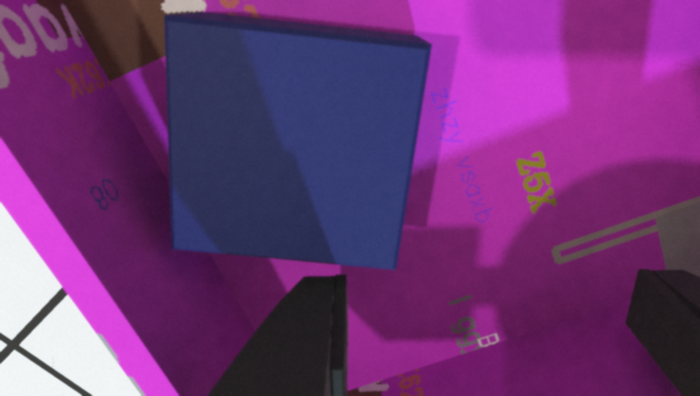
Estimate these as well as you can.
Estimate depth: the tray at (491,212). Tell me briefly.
Somewhere near 11.9cm.
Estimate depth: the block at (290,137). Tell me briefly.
Somewhere near 8.9cm.
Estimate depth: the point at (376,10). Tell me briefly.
Somewhere near 10.2cm.
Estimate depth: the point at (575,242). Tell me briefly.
Somewhere near 12.2cm.
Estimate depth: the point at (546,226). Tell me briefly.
Somewhere near 12.0cm.
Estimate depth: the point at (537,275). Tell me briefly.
Somewhere near 12.5cm.
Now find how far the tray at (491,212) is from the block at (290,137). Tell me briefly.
About 5.5cm, straight-line.
